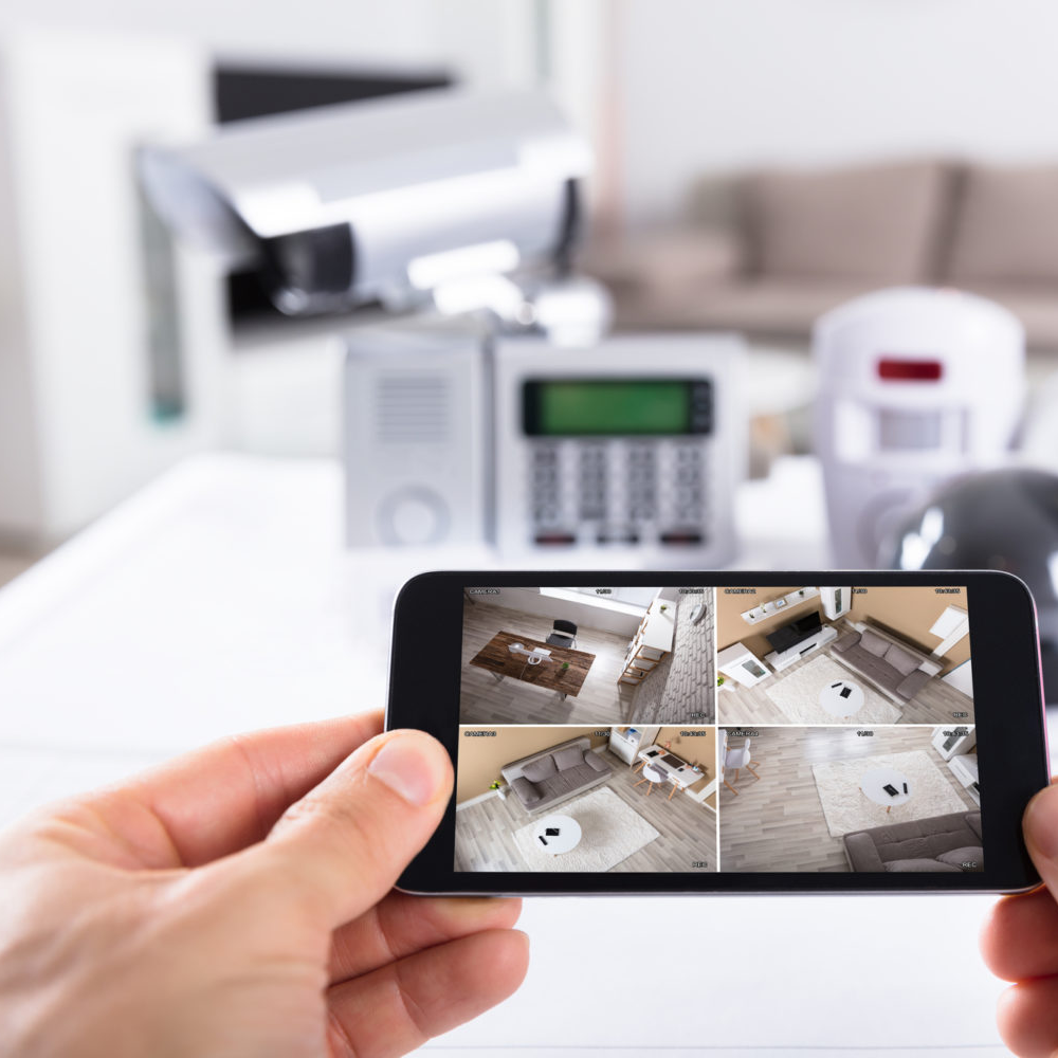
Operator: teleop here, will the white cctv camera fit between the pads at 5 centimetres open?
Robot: no
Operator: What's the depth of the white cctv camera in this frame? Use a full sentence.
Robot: The depth of the white cctv camera is 85.2 centimetres.
